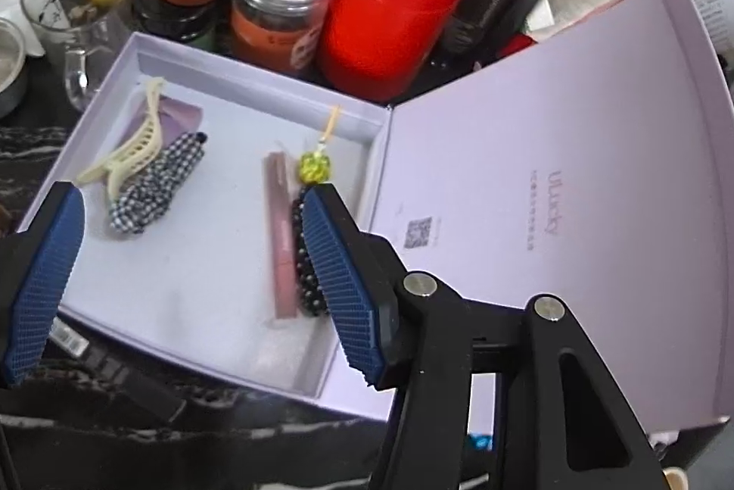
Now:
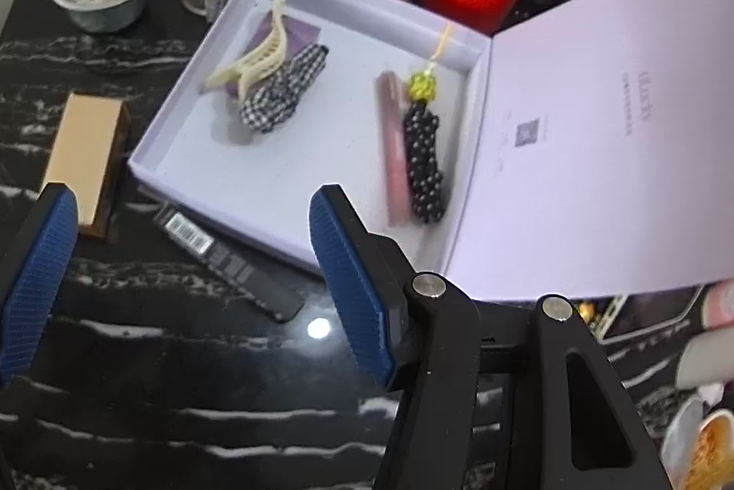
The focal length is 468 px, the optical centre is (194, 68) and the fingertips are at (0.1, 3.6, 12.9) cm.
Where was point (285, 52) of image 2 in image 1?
[159, 144]
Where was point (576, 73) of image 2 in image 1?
[479, 166]
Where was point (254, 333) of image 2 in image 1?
[142, 426]
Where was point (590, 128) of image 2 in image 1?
[487, 237]
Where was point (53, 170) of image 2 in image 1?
out of view
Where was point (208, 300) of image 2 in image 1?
[95, 395]
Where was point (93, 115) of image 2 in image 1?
out of view
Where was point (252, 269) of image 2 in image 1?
[129, 371]
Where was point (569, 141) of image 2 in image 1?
[464, 247]
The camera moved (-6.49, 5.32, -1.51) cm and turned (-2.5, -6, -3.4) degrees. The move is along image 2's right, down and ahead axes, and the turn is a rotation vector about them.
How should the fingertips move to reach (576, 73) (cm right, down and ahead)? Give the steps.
Same point in image 1: (479, 166)
Lens distortion: too large to triangulate
Estimated depth: about 22.9 cm
Right of the camera: about 24.9 cm
Down from the camera: about 0.3 cm
Offset = (right, down, depth) - fingertips = (24.9, 0.3, 22.9) - (0.1, 3.6, 12.9) = (24.8, -3.3, 10.0) cm
Between the fingers? no
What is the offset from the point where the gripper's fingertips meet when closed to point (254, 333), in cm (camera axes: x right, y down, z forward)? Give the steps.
Same point in image 1: (142, 426)
Lens distortion: too large to triangulate
Estimated depth: about 28.2 cm
Right of the camera: about 4.1 cm
Down from the camera: about 18.2 cm
Offset = (right, down, depth) - fingertips = (4.1, 18.2, 28.2) - (0.1, 3.6, 12.9) = (4.0, 14.6, 15.3) cm
Between the fingers? no
